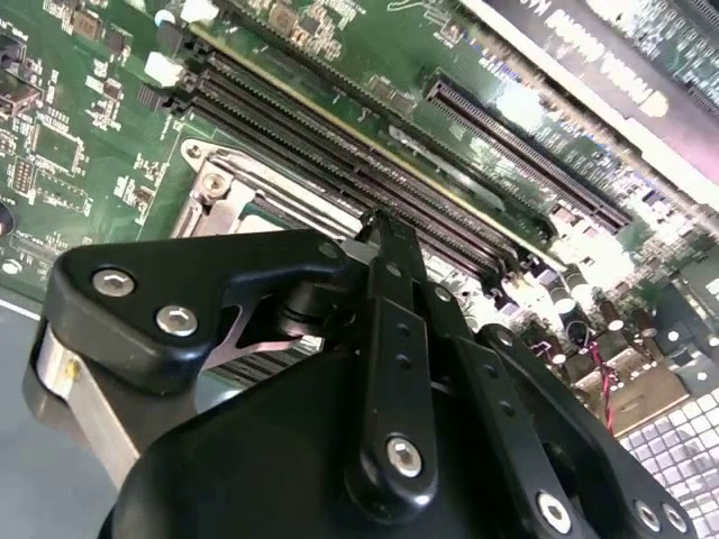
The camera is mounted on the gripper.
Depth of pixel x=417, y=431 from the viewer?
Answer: Maybe 7.0 centimetres.
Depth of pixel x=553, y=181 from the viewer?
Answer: Maybe 15.3 centimetres.
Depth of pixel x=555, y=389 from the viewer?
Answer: Maybe 10.6 centimetres.
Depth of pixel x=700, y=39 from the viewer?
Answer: Maybe 13.3 centimetres.
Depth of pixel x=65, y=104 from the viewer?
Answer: Maybe 15.8 centimetres.
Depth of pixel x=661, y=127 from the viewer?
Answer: Maybe 8.2 centimetres.
